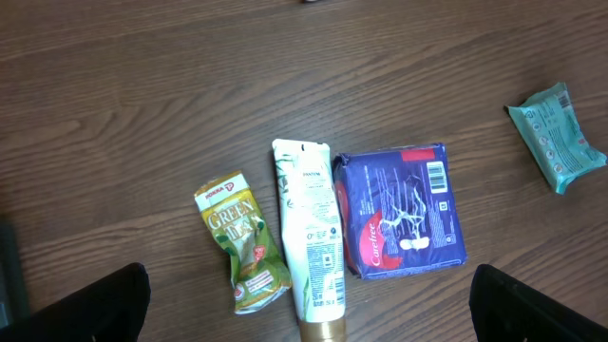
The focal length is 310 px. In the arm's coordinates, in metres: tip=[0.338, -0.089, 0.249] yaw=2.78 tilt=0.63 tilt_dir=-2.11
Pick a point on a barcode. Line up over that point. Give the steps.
Barcode: pixel (438, 180)
Spot straight below the gripper: (275, 240)
Gap right in the image ≈ 0.166 m
Gap up in the image ≈ 0.063 m
Image right, in the arm's axes = (cos(yaw), sin(yaw)) = (cos(2.78), sin(2.78)) = (-0.935, 0.354)
Image up, in the arm's axes = (-sin(yaw), cos(yaw)) = (-0.354, -0.935)
Move = gap right · image right + gap up · image up = 0.166 · (-0.935, 0.354) + 0.063 · (-0.354, -0.935) = (-0.178, 0.000) m
New position = tip + move = (0.338, -0.089) + (-0.178, 0.000) = (0.160, -0.089) m
Distance to move = √((-0.178)² + 0.000²) = 0.178 m
Lined up to begin with (within 0.02 m)? 0.178 ≥ 0.02, so no
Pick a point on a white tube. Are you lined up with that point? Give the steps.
White tube: pixel (311, 226)
Spot straight below the gripper: (275, 240)
Gap right in the image ≈ 0.036 m
Gap up in the image ≈ 0.015 m
Image right, in the arm's axes = (cos(yaw), sin(yaw)) = (cos(2.78), sin(2.78)) = (-0.935, 0.354)
Image up, in the arm's axes = (-sin(yaw), cos(yaw)) = (-0.354, -0.935)
Move = gap right · image right + gap up · image up = 0.036 · (-0.935, 0.354) + 0.015 · (-0.354, -0.935) = (-0.039, -0.001) m
New position = tip + move = (0.338, -0.089) + (-0.039, -0.001) = (0.299, -0.090) m
Distance to move = √((-0.039)² + (-0.001)²) = 0.039 m
Lined up (within 0.02 m)? 0.039 ≥ 0.02, so no
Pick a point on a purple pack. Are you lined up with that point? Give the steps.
Purple pack: pixel (404, 241)
Spot straight below the gripper: (275, 240)
Gap right in the image ≈ 0.127 m
Gap up in the image ≈ 0.000 m
Image right, in the arm's axes = (cos(yaw), sin(yaw)) = (cos(2.78), sin(2.78)) = (-0.935, 0.354)
Image up, in the arm's axes = (-sin(yaw), cos(yaw)) = (-0.354, -0.935)
Move = gap right · image right + gap up · image up = 0.127 · (-0.935, 0.354) + 0.000 · (-0.354, -0.935) = (-0.119, 0.045) m
New position = tip + move = (0.338, -0.089) + (-0.119, 0.045) = (0.219, -0.044) m
Distance to move = √((-0.119)² + 0.045²) = 0.127 m
Lined up (within 0.02 m)? 0.127 ≥ 0.02, so no
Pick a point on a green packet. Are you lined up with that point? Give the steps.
Green packet: pixel (545, 120)
Spot straight below the gripper: (275, 240)
Gap right in the image ≈ 0.335 m
Gap up in the image ≈ 0.148 m
Image right, in the arm's axes = (cos(yaw), sin(yaw)) = (cos(2.78), sin(2.78)) = (-0.935, 0.354)
Image up, in the arm's axes = (-sin(yaw), cos(yaw)) = (-0.354, -0.935)
Move = gap right · image right + gap up · image up = 0.335 · (-0.935, 0.354) + 0.148 · (-0.354, -0.935) = (-0.366, -0.020) m
New position = tip + move = (0.338, -0.089) + (-0.366, -0.020) = (-0.028, -0.109) m
Distance to move = √((-0.366)² + (-0.020)²) = 0.367 m
Lined up (within 0.02 m)? 0.367 ≥ 0.02, so no
